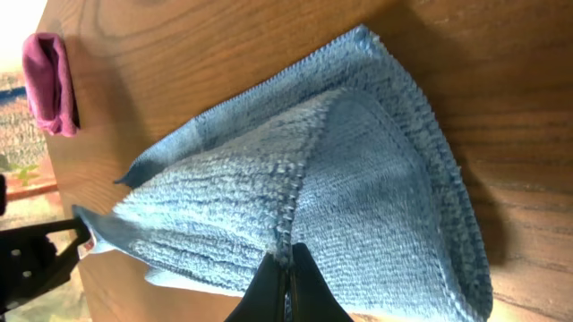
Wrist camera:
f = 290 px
Which one is closer up, the spot at pixel 88,106 or the spot at pixel 241,54? Answer: The nearer one is the spot at pixel 241,54.
Can you tell how far the spot at pixel 110,86 is from the camera? (Unit: centimetres) A rough figure will do. Answer: 33 cm from the camera.
How far is it from the spot at pixel 68,122 over to the spot at pixel 116,302? (Unit: centimetres) A rough figure will do. Answer: They're about 35 cm apart.
Which object lies further away from the lens, the spot at pixel 116,302 or the spot at pixel 68,122? Answer: The spot at pixel 116,302 sits farther back.
What's the distance to the spot at pixel 212,71 from the camera position? (Unit: centimetres) A rough figure will do. Answer: It's about 19 cm away.
Give me the range from the camera to the spot at pixel 364,248. (Unit: centimetres) A rough figure will do. Answer: The depth is 12 cm.
